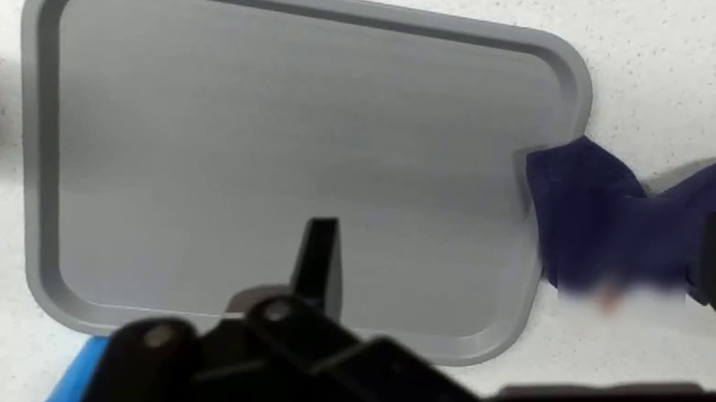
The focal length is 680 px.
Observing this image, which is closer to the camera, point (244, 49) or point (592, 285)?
point (244, 49)

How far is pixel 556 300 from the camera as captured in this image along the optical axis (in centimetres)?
60.3

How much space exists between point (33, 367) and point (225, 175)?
0.830ft

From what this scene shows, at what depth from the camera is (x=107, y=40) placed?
489mm

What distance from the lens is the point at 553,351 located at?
0.628m

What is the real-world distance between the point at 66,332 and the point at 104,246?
0.094 meters

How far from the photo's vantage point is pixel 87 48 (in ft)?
1.611

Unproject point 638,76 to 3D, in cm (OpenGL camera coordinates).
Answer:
(22.0, 9.8, -51.7)

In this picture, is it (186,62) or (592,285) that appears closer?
(186,62)

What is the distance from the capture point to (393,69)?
50.6cm

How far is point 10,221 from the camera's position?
1.800ft

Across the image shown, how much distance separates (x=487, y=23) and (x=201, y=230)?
27.9cm

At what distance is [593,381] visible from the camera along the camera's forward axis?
2.116 ft

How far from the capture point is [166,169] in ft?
1.750

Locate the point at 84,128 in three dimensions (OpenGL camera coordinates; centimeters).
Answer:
(-20.5, 5.5, -51.7)

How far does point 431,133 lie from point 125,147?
0.772 feet

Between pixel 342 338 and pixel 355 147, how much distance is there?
42.9 cm

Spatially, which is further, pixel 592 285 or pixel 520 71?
pixel 592 285

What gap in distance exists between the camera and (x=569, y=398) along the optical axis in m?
0.096

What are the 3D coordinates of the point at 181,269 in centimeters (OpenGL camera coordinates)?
(-14.5, -5.6, -57.2)

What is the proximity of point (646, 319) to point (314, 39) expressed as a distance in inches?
15.55
